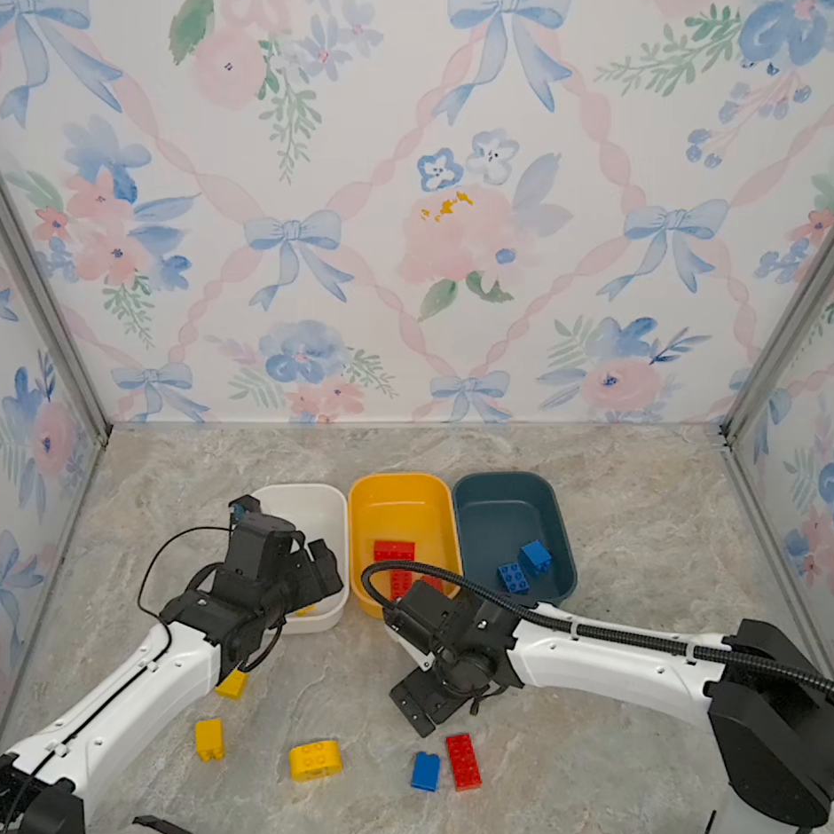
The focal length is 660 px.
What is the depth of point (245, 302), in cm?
106.6
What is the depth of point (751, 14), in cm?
77.3
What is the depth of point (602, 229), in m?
0.97
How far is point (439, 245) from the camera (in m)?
0.99
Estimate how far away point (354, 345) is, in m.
1.13
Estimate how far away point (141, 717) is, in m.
0.49
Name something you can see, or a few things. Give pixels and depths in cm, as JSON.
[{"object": "blue lego brick", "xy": [537, 558], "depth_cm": 101.9}, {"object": "yellow lego brick", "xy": [208, 735], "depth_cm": 85.6}, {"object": "large yellow lego brick", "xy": [315, 760], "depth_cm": 82.1}, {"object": "blue lego brick", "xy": [425, 776], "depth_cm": 83.6}]
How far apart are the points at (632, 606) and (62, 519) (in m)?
0.95
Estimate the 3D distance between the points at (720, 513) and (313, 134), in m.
0.86
